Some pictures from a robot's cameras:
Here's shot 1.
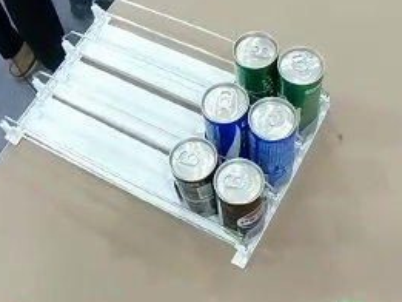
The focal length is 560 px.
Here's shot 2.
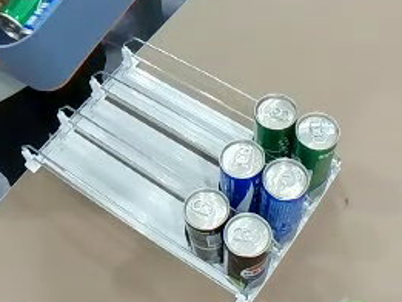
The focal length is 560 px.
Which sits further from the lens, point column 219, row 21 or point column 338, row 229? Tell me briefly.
Farther: point column 219, row 21
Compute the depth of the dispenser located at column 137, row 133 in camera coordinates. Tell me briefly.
Around 0.803 m.
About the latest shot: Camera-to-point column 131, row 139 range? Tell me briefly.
Roughly 0.799 m from the viewpoint.
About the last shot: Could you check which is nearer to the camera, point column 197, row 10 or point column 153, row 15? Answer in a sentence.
Point column 197, row 10 is the nearer one.
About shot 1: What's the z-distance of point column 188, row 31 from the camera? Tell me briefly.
Roughly 0.806 m from the viewpoint.
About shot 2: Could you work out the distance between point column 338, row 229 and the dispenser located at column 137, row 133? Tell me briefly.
0.315 m or so.
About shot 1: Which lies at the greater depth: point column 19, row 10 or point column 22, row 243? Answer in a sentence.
My answer is point column 19, row 10.
